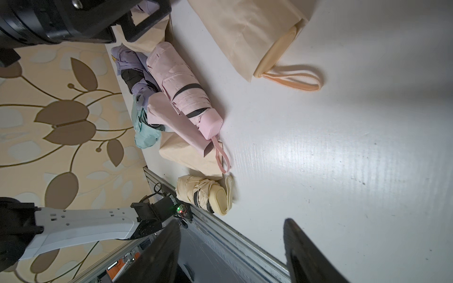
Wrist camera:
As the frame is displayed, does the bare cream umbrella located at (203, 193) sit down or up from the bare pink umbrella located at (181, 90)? Down
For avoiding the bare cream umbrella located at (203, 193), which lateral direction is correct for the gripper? Right
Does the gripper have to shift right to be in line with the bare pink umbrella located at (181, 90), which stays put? No
